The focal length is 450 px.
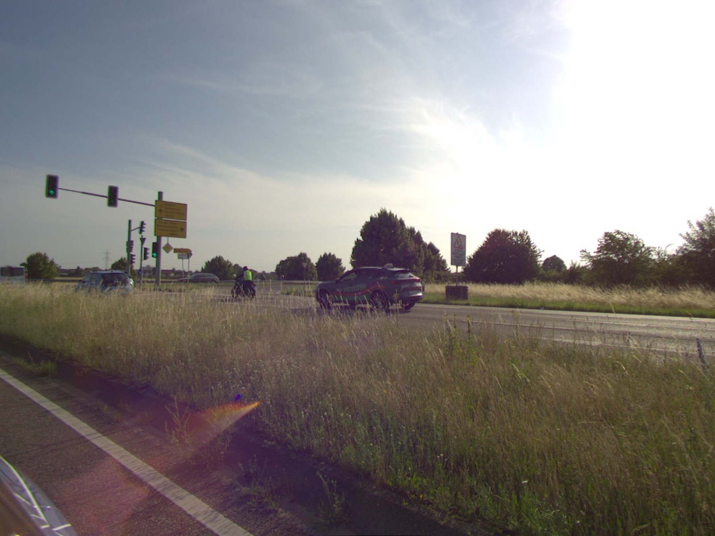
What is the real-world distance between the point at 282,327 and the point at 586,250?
34.6 metres

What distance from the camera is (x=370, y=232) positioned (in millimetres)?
41144

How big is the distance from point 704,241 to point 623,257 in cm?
695

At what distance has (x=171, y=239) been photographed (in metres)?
35.4

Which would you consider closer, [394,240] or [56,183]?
[56,183]

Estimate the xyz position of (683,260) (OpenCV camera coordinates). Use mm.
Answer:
(26734, -579, 35252)

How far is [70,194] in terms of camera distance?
3077cm

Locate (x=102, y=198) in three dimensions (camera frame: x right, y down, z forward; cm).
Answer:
(-1773, -470, 3200)

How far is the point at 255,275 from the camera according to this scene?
22474mm

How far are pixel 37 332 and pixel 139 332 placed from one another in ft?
6.79

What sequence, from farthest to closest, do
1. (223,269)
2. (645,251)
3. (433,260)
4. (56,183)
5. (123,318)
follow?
(223,269) → (433,260) → (645,251) → (56,183) → (123,318)

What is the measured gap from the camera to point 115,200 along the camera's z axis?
107 feet

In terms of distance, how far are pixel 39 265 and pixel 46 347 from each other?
75213 mm

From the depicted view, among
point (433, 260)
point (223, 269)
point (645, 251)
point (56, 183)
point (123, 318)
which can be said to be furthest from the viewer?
point (223, 269)

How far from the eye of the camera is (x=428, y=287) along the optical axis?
14848mm

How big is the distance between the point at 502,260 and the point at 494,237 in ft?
13.6

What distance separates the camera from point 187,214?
1426 inches

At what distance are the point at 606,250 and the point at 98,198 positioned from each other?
38.1 metres

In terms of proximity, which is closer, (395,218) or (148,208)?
(148,208)

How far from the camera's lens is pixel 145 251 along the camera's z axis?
1677 inches

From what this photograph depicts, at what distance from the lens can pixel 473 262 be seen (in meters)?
62.4

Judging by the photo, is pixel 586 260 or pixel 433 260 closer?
pixel 586 260

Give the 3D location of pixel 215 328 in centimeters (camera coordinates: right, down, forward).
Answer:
(-257, 108, 829)
